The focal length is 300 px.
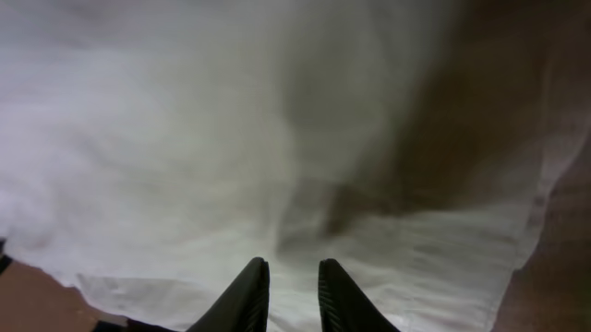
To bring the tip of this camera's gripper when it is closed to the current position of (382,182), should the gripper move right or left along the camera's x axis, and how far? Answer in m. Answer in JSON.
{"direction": "right", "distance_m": 0.027}

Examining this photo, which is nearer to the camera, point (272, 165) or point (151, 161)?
point (272, 165)

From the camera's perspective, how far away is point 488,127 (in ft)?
0.22

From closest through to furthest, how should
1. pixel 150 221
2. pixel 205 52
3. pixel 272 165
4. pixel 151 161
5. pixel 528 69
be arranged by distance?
pixel 528 69
pixel 205 52
pixel 272 165
pixel 151 161
pixel 150 221

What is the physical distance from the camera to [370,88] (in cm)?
7.0

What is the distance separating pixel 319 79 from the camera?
7.3 cm

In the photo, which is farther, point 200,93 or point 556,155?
point 200,93

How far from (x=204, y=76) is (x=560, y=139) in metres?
0.09

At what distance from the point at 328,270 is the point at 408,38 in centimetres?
6.1

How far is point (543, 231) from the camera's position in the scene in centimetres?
8.1

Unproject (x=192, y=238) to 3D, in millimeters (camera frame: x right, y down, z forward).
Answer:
(-48, 35, 144)

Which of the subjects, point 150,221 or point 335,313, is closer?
point 335,313

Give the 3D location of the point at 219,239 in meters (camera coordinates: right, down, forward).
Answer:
(-0.034, 0.034, 0.138)

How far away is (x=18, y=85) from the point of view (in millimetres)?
111

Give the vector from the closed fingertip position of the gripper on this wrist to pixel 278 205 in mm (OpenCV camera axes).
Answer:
(-5, -20, 15)

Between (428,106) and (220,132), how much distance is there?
61mm

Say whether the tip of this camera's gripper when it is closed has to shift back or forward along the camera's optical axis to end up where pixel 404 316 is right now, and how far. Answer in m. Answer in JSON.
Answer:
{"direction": "forward", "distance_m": 0.030}

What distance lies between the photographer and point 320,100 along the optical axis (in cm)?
7.7

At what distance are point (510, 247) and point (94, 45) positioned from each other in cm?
13.8

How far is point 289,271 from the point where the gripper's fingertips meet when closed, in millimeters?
41

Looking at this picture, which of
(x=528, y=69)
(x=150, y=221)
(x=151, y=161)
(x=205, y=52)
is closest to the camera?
(x=528, y=69)

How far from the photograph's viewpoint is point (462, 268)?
0.10 m

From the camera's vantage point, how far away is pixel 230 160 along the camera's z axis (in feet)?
0.34

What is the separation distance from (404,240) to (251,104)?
67 mm

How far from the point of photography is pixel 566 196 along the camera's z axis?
0.235 feet

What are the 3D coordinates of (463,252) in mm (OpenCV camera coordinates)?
(55, 28, 96)

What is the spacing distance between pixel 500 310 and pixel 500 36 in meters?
0.10
